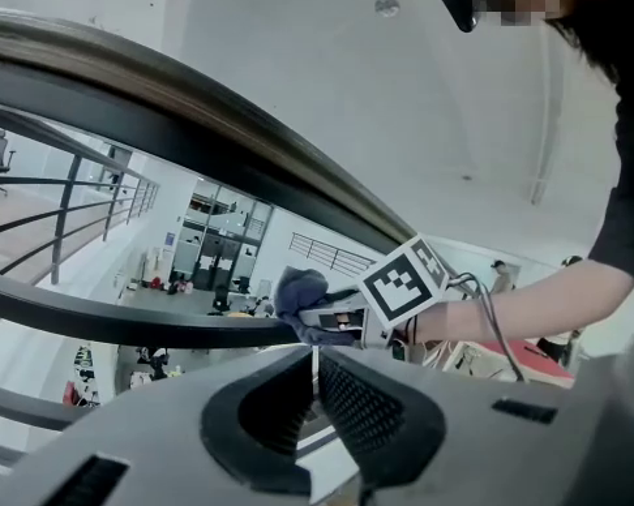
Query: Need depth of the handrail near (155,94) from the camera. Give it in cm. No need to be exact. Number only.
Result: 10
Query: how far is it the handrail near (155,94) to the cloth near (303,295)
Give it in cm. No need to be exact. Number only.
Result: 28
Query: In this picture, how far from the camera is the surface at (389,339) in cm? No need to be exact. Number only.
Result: 20
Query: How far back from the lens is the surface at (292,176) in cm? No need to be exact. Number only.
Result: 20
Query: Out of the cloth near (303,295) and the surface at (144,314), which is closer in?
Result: surface at (144,314)
